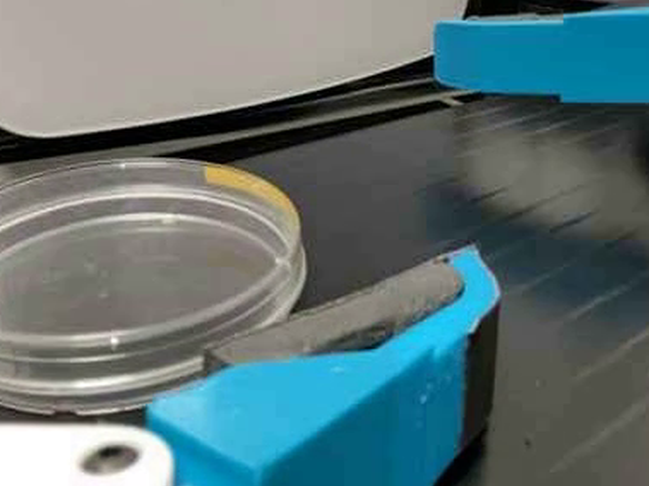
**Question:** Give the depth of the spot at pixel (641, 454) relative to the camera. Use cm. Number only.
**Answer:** 17.4

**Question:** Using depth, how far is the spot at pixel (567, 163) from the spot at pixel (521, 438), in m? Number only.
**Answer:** 0.171

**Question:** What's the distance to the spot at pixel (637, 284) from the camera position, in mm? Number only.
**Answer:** 237

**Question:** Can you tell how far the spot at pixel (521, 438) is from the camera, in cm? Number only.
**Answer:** 17.8

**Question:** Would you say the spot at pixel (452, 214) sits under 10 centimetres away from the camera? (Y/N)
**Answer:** N

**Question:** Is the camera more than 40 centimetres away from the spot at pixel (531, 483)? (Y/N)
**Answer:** N

